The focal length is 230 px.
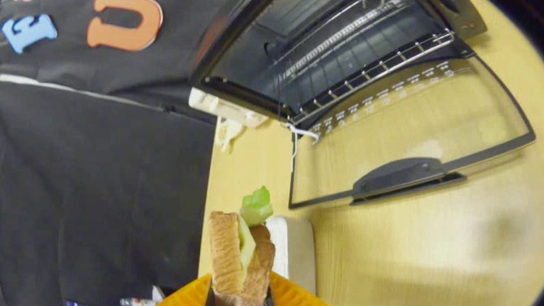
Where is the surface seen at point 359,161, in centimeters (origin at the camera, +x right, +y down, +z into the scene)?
(10.9, 0.9, 27.6)

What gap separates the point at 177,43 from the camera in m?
0.628

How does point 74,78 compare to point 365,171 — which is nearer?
point 365,171

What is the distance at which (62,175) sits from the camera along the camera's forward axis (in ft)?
2.112

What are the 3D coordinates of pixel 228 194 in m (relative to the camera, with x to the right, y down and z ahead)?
(-0.109, 0.121, 0.572)

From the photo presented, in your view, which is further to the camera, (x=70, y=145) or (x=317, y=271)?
(x=70, y=145)

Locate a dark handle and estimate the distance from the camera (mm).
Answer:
[400,175], 216 mm

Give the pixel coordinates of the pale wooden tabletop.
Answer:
(418, 257)

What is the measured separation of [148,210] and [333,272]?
811 millimetres

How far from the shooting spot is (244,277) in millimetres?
101

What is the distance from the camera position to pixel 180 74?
0.757 metres

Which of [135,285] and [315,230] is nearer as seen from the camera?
[315,230]

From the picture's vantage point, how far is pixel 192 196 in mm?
921

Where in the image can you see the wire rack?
(368, 58)

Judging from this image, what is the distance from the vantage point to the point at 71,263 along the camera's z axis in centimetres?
55.7

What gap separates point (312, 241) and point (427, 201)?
0.163 meters

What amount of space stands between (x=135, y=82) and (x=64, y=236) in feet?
2.549

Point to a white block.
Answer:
[293, 250]

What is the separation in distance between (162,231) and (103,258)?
0.979 feet

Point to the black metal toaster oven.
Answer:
(318, 30)

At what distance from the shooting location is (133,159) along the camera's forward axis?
2.707 ft

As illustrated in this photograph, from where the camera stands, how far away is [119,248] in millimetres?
695
